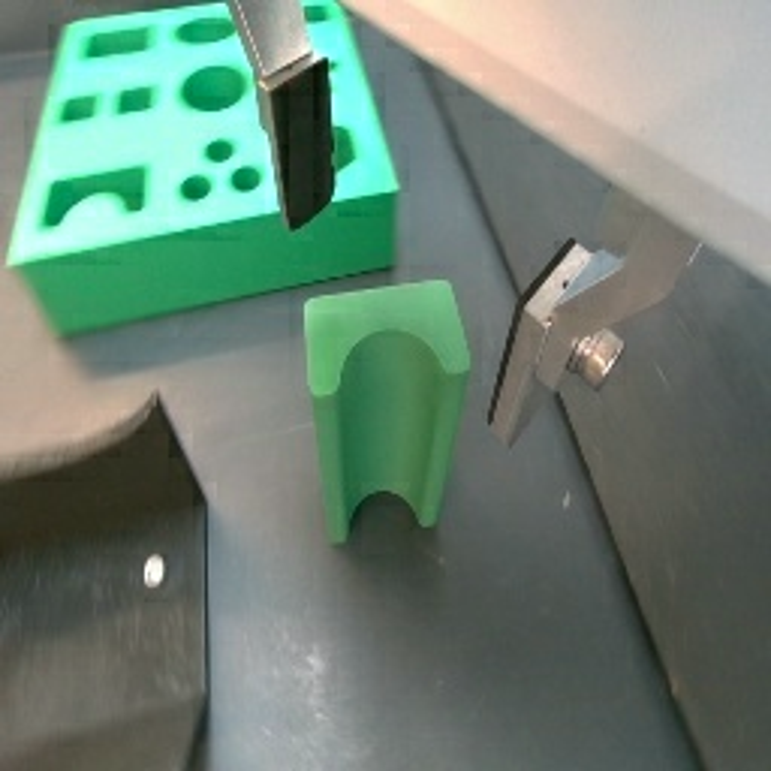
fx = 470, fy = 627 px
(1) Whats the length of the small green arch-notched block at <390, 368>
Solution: 101 mm
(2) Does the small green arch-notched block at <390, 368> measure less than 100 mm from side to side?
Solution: yes
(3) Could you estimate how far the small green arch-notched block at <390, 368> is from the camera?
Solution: 192 mm
